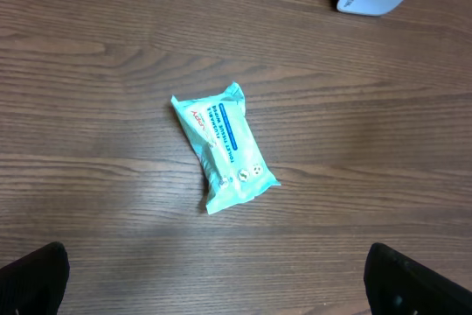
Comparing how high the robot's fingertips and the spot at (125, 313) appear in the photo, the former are higher.
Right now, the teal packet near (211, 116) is 8.0 inches from the gripper tips.
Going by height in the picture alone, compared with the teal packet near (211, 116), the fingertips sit lower.
